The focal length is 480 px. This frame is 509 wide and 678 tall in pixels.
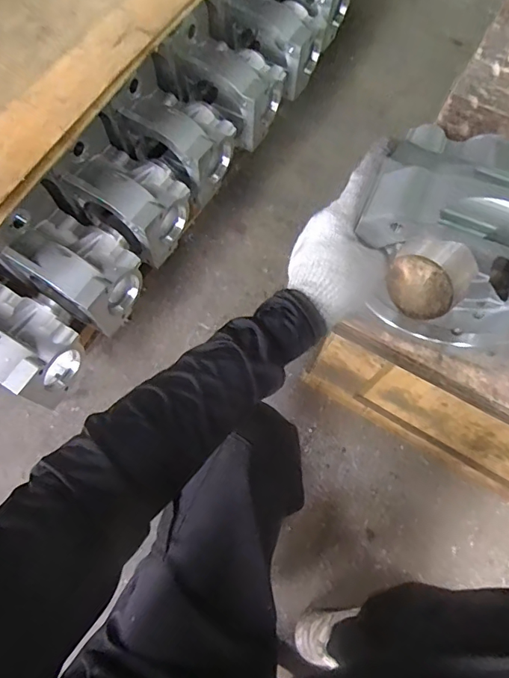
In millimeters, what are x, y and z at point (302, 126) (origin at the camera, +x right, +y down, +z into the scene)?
(121, -542, 1252)

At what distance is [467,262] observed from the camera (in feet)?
1.634

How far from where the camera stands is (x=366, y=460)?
3.151 feet

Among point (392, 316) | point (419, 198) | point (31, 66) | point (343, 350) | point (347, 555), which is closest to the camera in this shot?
point (419, 198)

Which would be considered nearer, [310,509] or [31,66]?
[31,66]

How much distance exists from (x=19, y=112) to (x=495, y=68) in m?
0.611

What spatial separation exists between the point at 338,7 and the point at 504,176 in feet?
2.801

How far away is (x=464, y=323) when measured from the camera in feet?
1.653

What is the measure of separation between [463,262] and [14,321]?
25.16 inches

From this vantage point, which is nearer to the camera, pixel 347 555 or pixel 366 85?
pixel 347 555

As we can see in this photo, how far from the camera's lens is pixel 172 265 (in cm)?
106.3

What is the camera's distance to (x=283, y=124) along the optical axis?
1.236 metres

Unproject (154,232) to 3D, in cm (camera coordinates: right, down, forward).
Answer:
(-17.0, -17.8, 80.6)

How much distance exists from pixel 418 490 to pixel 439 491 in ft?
0.142

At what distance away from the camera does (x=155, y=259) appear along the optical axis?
0.861 m

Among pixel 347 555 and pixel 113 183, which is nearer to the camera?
pixel 113 183

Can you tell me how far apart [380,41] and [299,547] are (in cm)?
129.6

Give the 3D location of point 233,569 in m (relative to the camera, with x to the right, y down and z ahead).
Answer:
(-0.023, 0.249, 0.501)

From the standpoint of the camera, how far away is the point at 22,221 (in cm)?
74.5

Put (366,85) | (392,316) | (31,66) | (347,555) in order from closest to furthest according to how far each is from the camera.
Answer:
(392,316)
(31,66)
(347,555)
(366,85)

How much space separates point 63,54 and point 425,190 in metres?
0.524

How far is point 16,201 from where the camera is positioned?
57.4 cm

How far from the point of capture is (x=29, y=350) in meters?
0.710
